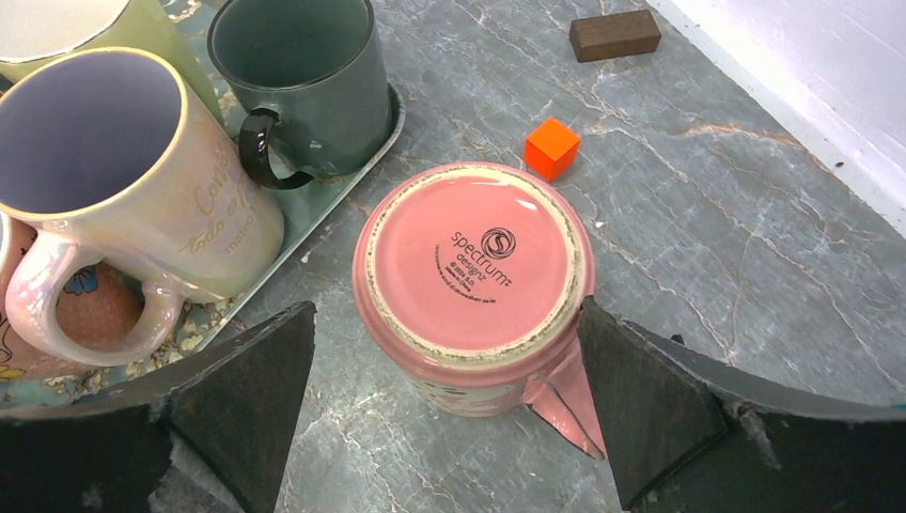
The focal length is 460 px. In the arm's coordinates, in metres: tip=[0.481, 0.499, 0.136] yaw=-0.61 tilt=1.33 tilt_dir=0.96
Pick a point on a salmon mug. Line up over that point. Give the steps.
Salmon mug: pixel (473, 266)
Where the gripper would land: (445, 310)
Error right in the image ≈ 0.009 m
Error up in the image ≈ 0.015 m
Image right, in the arm's axes = (cos(yaw), sin(yaw)) = (cos(-0.61), sin(-0.61)) = (0.820, -0.573)
Image up, in the arm's axes = (-sin(yaw), cos(yaw)) = (0.573, 0.820)
Move = error right × image right + error up × image up = 0.009 × (0.820, -0.573) + 0.015 × (0.573, 0.820) = (0.016, 0.007) m
New position = tip + move = (0.481, 0.499) + (0.016, 0.007) = (0.497, 0.506) m
Length of the move = √(0.016² + 0.007²) = 0.017 m
Lined up before moving (within 0.02 m)? 0.017 < 0.02, so yes
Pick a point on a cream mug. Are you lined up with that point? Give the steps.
Cream mug: pixel (48, 27)
Where the gripper would land: (445, 310)
Error right in the image ≈ -0.189 m
Error up in the image ≈ 0.143 m
Image right, in the arm's axes = (cos(yaw), sin(yaw)) = (cos(-0.61), sin(-0.61)) = (0.820, -0.573)
Image up, in the arm's axes = (-sin(yaw), cos(yaw)) = (0.573, 0.820)
Move = error right × image right + error up × image up = -0.189 × (0.820, -0.573) + 0.143 × (0.573, 0.820) = (-0.073, 0.226) m
New position = tip + move = (0.481, 0.499) + (-0.073, 0.226) = (0.408, 0.725) m
Length of the move = √((-0.073)² + 0.226²) = 0.237 m
Lined up (within 0.02 m)? 0.237 ≥ 0.02, so no
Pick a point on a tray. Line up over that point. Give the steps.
Tray: pixel (310, 202)
Where the gripper would land: (445, 310)
Error right in the image ≈ -0.093 m
Error up in the image ≈ 0.114 m
Image right, in the arm's axes = (cos(yaw), sin(yaw)) = (cos(-0.61), sin(-0.61)) = (0.820, -0.573)
Image up, in the arm's axes = (-sin(yaw), cos(yaw)) = (0.573, 0.820)
Move = error right × image right + error up × image up = -0.093 × (0.820, -0.573) + 0.114 × (0.573, 0.820) = (-0.011, 0.147) m
New position = tip + move = (0.481, 0.499) + (-0.011, 0.147) = (0.470, 0.646) m
Length of the move = √((-0.011)² + 0.147²) = 0.147 m
Lined up before moving (within 0.02 m)? 0.147 ≥ 0.02, so no
